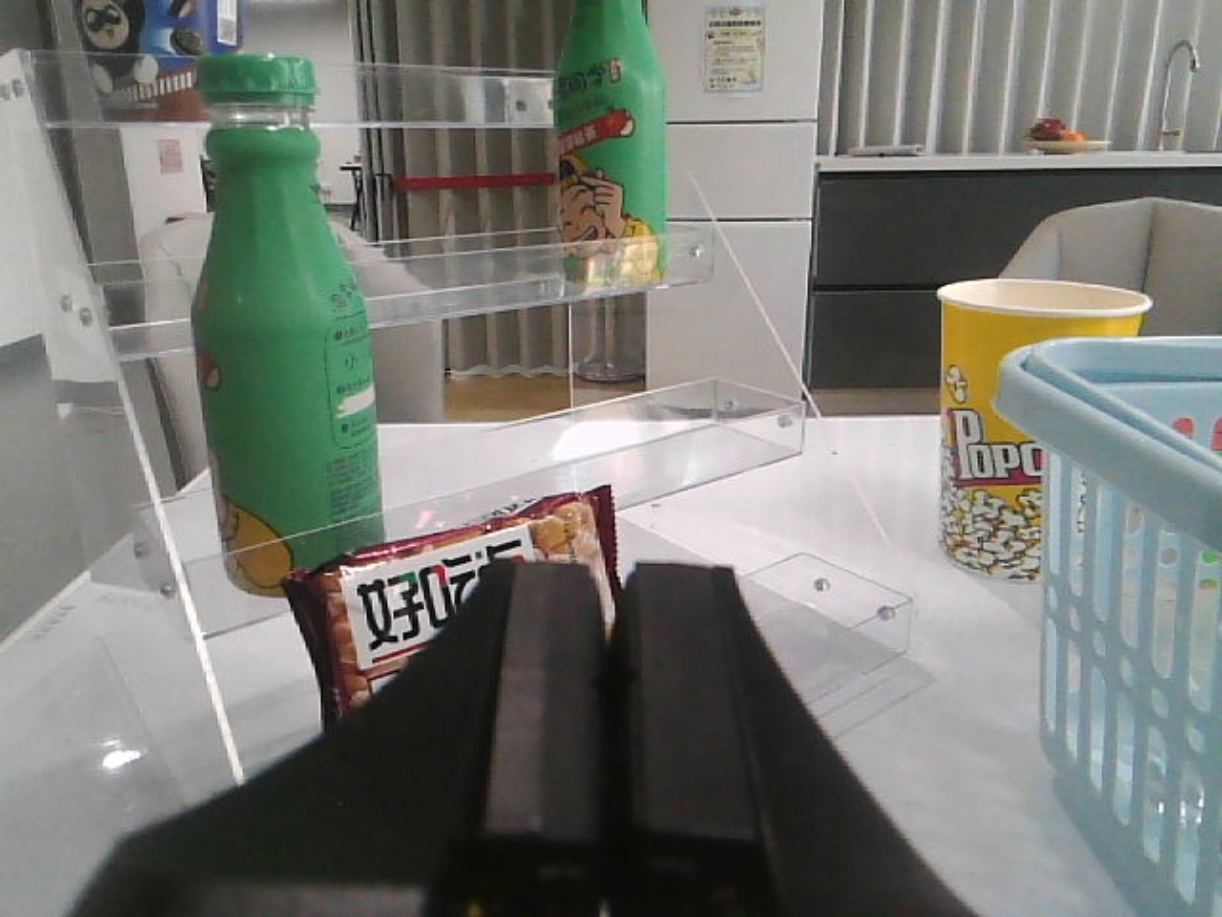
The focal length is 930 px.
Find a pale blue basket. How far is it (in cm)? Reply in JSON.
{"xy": [1127, 575], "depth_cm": 32.8}
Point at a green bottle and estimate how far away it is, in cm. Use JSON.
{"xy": [277, 325], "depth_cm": 34.4}
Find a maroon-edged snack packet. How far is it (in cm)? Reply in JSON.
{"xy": [398, 597], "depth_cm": 34.8}
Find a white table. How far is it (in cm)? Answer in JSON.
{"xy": [917, 669], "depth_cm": 50.4}
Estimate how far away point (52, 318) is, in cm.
41.5
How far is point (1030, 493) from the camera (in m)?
0.579
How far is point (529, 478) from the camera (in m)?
0.426
